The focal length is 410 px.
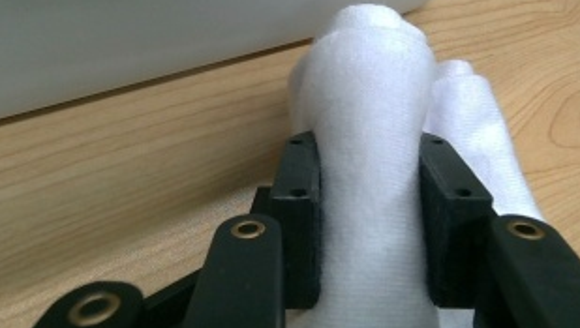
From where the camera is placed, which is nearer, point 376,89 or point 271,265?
point 271,265

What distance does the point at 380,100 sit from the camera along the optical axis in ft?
0.312

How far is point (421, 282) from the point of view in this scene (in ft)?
0.270

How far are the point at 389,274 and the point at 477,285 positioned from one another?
0.65 inches

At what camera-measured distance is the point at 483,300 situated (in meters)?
0.072

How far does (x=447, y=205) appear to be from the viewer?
0.074 metres

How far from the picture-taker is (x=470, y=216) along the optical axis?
7.4 cm

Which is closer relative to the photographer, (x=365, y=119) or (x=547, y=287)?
(x=547, y=287)

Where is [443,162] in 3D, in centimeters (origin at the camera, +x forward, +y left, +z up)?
(8.9, -3.5, 0.0)

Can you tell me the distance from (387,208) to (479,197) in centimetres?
1.9

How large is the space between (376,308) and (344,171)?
29 millimetres

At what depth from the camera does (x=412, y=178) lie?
0.090 meters

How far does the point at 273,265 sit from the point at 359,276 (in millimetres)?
24

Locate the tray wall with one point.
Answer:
(158, 2)

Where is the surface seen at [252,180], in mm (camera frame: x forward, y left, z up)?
(198, 17, -8)

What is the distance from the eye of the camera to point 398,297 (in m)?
0.079

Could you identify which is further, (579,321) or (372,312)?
(372,312)

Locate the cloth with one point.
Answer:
(366,94)

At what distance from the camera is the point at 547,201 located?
23.9 centimetres
